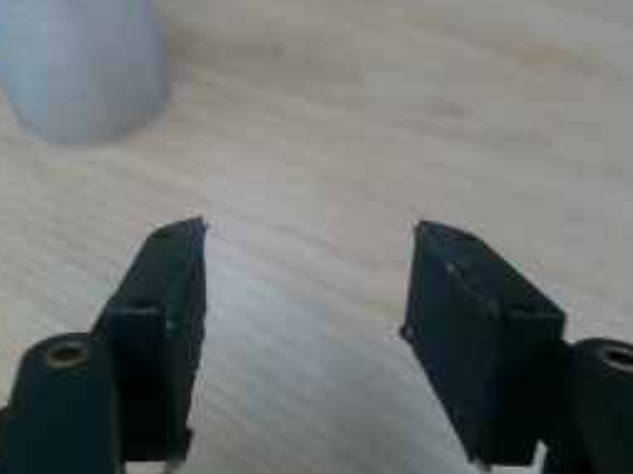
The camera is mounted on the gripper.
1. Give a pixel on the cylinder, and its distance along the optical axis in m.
(60, 38), 0.183 m
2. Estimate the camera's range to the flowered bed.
There isn't a flowered bed in this view.
